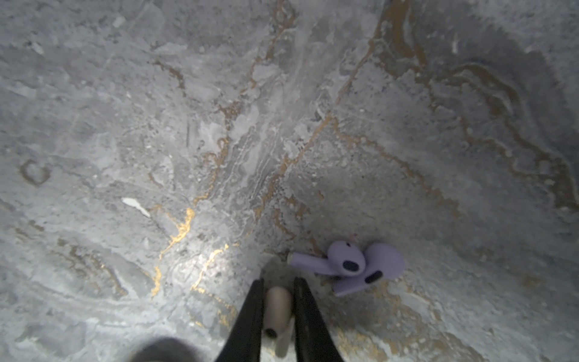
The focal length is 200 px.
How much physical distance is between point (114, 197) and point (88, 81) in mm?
52

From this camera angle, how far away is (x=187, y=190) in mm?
95

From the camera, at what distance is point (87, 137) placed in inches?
3.74

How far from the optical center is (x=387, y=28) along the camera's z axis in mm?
88

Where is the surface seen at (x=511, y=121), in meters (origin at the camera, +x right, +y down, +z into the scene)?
(0.103, -0.023, 0.089)

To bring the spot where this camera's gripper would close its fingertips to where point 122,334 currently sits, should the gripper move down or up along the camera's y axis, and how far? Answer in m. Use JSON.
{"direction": "down", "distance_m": 0.024}

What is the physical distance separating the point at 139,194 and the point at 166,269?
0.036 metres

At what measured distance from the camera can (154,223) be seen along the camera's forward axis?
9.7cm

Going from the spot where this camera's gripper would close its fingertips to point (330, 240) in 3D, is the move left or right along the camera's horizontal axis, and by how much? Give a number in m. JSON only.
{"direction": "right", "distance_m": 0.025}

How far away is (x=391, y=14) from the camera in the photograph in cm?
8.8

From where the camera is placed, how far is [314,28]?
0.089m

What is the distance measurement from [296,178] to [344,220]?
29mm

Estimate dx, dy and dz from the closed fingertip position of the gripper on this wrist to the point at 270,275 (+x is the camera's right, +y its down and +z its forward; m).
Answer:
(-0.003, -0.005, 0.003)

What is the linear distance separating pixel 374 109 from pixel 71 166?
0.144 metres

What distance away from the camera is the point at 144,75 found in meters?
0.092

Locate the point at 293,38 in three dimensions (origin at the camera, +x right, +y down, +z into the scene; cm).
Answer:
(0.6, -5.7, 8.9)

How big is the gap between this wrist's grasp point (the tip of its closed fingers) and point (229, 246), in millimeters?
30

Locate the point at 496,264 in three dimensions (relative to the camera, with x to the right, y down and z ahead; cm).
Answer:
(10.1, 3.8, 9.4)

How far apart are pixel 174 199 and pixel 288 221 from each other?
0.055 m

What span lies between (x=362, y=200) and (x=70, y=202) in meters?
0.140

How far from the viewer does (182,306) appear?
9.9cm

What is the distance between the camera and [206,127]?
0.306 ft
